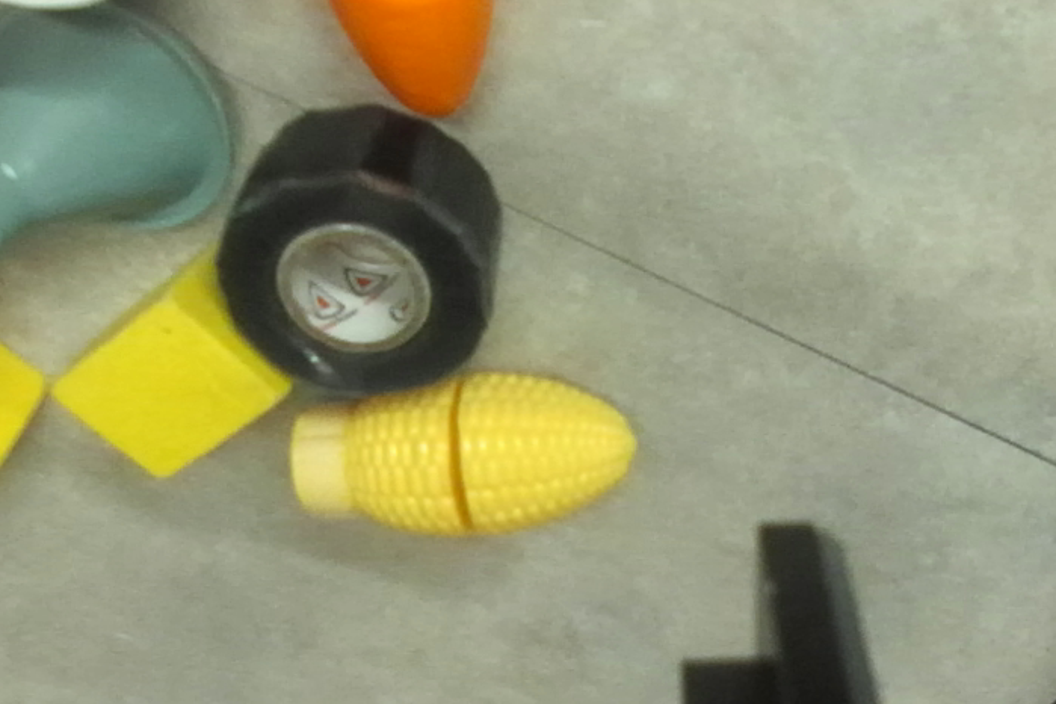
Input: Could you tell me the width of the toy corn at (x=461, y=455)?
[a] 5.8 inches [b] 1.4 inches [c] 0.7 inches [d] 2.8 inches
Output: [b] 1.4 inches
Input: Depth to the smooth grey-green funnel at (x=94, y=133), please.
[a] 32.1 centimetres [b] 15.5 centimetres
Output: [a] 32.1 centimetres
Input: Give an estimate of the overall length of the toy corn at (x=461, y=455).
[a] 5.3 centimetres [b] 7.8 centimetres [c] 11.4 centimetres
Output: [b] 7.8 centimetres
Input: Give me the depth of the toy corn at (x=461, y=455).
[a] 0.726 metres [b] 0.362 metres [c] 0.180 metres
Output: [b] 0.362 metres
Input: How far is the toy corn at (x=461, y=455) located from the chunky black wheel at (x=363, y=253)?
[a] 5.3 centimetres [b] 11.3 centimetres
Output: [a] 5.3 centimetres
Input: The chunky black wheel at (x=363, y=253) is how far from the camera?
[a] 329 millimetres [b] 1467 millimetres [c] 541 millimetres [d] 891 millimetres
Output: [a] 329 millimetres
